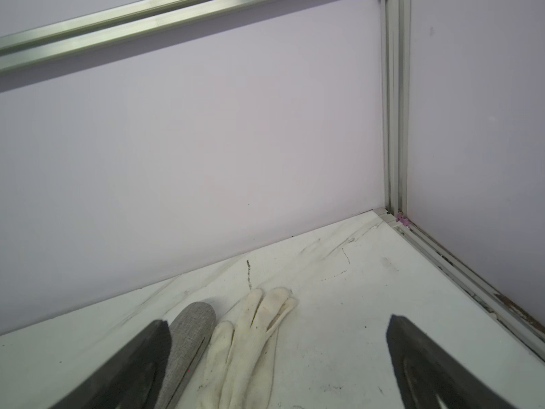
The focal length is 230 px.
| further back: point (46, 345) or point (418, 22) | point (46, 345) |
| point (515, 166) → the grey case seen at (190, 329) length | 0.431m |
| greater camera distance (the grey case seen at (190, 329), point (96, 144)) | point (96, 144) |
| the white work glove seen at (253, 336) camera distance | 0.294m |
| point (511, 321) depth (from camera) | 0.259m |
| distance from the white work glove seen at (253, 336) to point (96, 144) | 0.361m |
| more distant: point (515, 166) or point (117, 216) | point (117, 216) |
